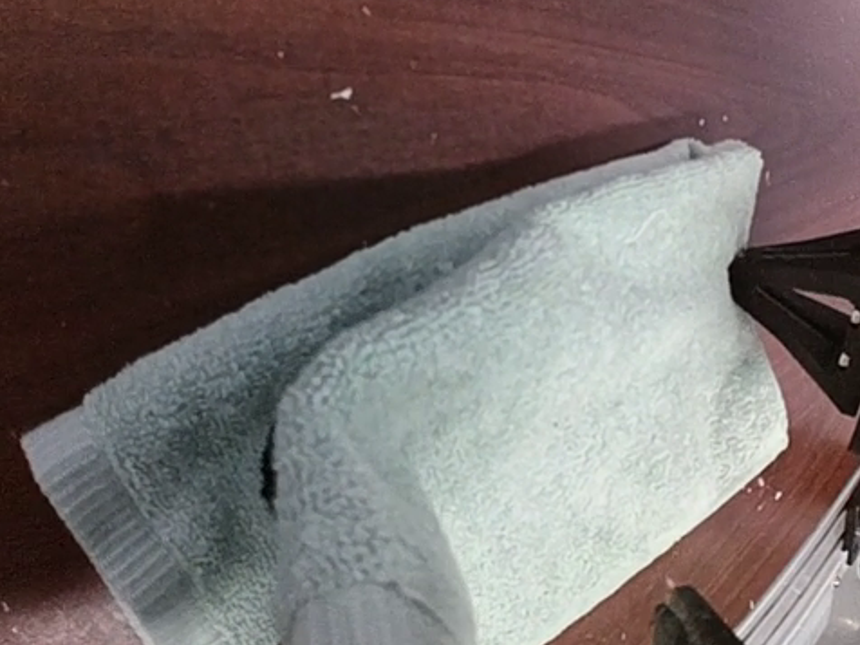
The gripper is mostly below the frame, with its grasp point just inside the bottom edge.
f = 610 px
### gap between jaw tips and the towel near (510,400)? [centimetres] Format: JSON
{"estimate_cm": 6.9}

